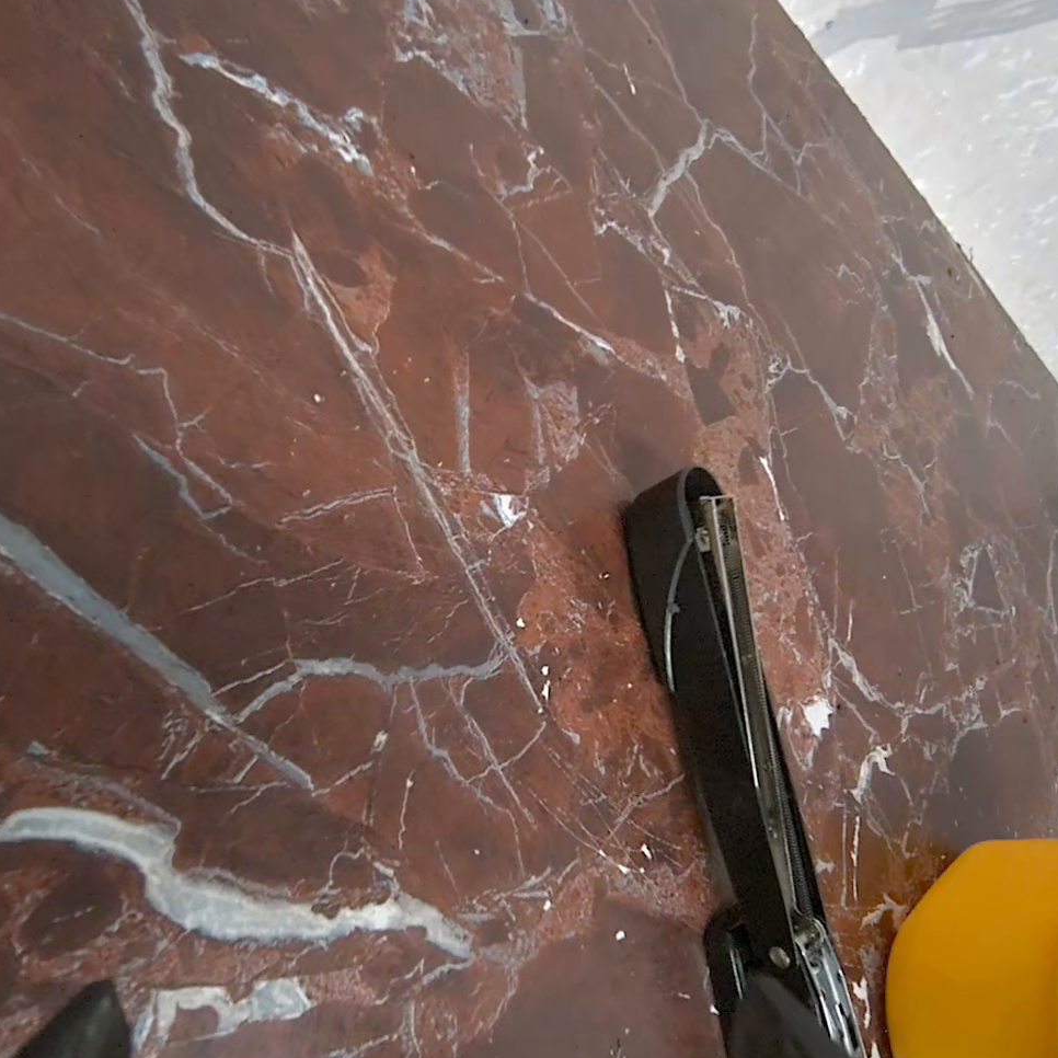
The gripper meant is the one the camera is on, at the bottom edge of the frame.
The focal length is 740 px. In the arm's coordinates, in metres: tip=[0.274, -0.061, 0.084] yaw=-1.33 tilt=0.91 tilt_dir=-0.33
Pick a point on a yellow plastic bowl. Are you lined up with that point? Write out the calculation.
Yellow plastic bowl: at (1050, 1018)
Where the gripper would land if lowered vertically: (215, 946)
Gap right in the picture: about 0.259 m
Gap up in the picture: about -0.039 m
Picture right, in the arm's axes = (cos(yaw), sin(yaw)) = (cos(-1.33), sin(-1.33)) = (0.238, -0.971)
Picture up, in the arm's axes = (-sin(yaw), cos(yaw)) = (0.971, 0.238)
Move = gap right * picture right + gap up * picture up = 0.259 * (0.238, -0.971) + (-0.039) * (0.971, 0.238) = (0.024, -0.261) m
Target = tip + move = (0.274, -0.061) + (0.024, -0.261) = (0.298, -0.322) m
Distance to move = sqrt(0.024^2 + (-0.261)^2) = 0.262 m
Lined up (within 0.02 m)? 0.262 >= 0.02, so no
